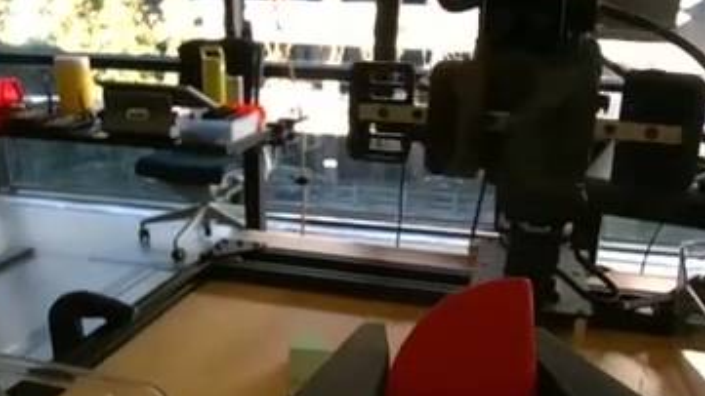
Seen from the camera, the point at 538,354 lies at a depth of 9 centimeters.
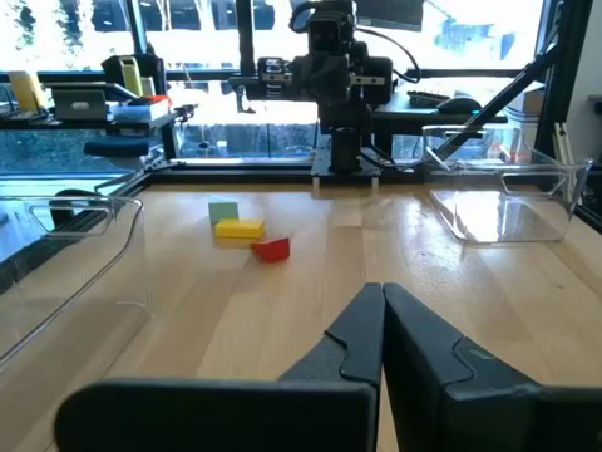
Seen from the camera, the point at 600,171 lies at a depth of 72 centimeters.
